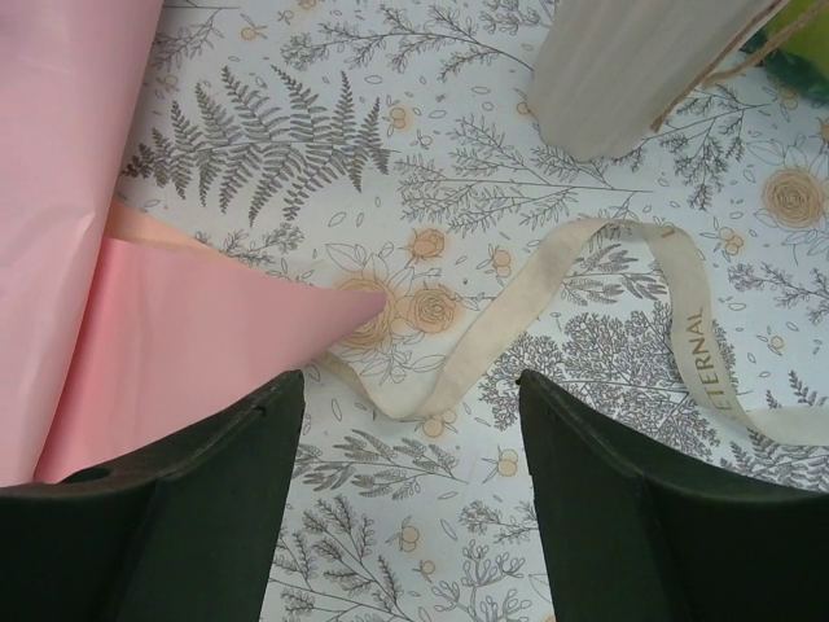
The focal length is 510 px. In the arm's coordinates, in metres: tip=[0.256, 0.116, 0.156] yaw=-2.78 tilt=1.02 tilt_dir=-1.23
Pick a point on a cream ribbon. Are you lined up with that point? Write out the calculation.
Cream ribbon: pixel (527, 294)
Spot straight below the gripper: (405, 387)
Gap right in the picture ≈ 0.073 m
Gap up in the picture ≈ 0.054 m
Picture right, in the arm's axes = (cos(yaw), sin(yaw)) = (cos(-2.78), sin(-2.78)) = (-0.935, -0.354)
Picture up, in the arm's axes = (-sin(yaw), cos(yaw)) = (0.354, -0.935)
Move = gap right * picture right + gap up * picture up = 0.073 * (-0.935, -0.354) + 0.054 * (0.354, -0.935) = (-0.049, -0.076) m
Target = tip + move = (0.256, 0.116) + (-0.049, -0.076) = (0.207, 0.040) m
Length of the move = sqrt((-0.049)^2 + (-0.076)^2) = 0.090 m
Lined up (within 0.02 m)? 0.090 >= 0.02, so no
